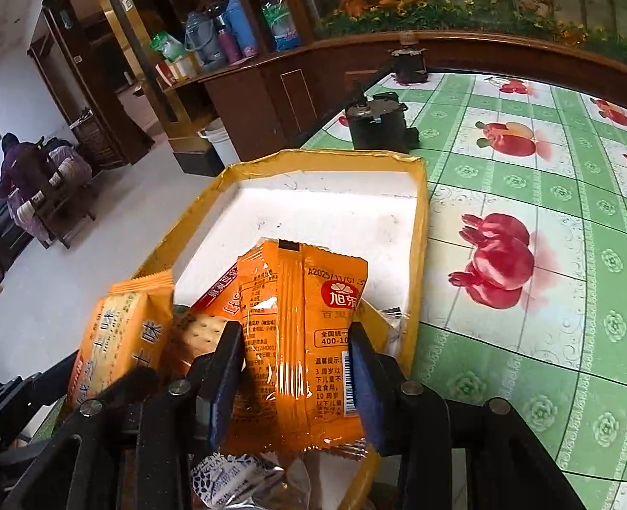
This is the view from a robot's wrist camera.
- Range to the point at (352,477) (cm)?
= 12.1
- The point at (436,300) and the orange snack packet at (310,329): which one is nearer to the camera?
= orange snack packet at (310,329)
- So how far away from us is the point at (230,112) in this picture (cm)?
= 146.2
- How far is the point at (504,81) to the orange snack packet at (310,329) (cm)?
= 53.4
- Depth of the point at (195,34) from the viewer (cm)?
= 118.3
